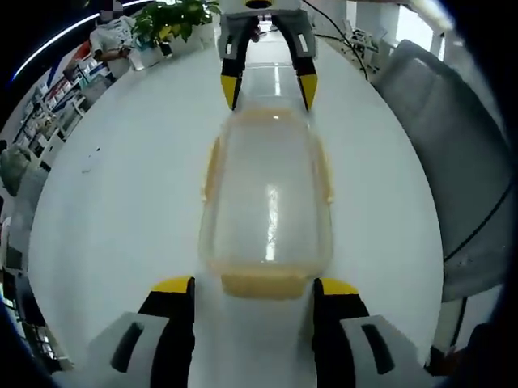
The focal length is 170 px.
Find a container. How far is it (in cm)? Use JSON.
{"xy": [267, 238], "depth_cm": 14.1}
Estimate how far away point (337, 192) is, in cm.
15.2
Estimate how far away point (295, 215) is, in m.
0.147
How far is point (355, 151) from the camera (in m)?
0.172
